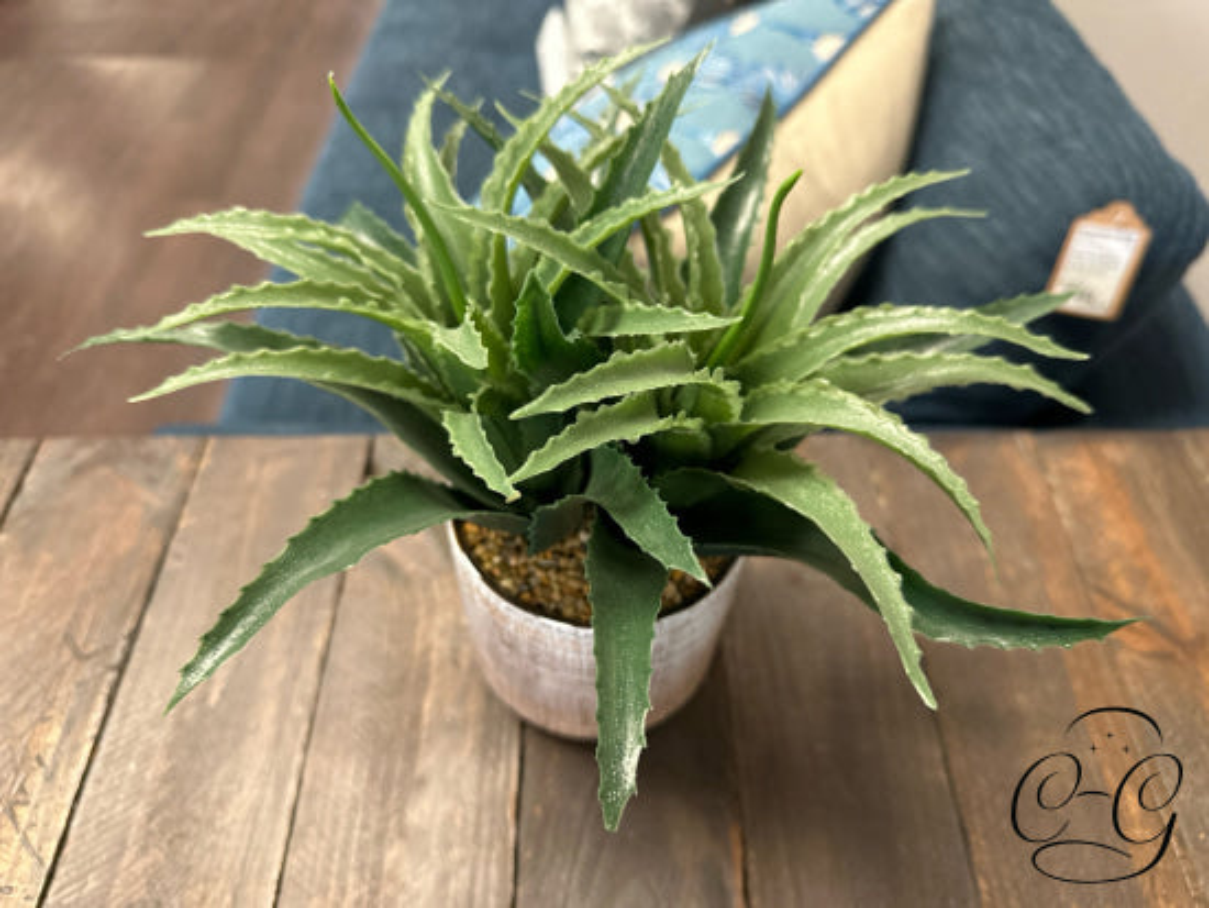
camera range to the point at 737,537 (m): 0.687
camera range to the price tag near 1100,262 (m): 0.953
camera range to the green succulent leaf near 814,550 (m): 0.670
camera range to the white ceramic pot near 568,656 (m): 0.709
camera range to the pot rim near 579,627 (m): 0.694
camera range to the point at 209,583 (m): 0.824
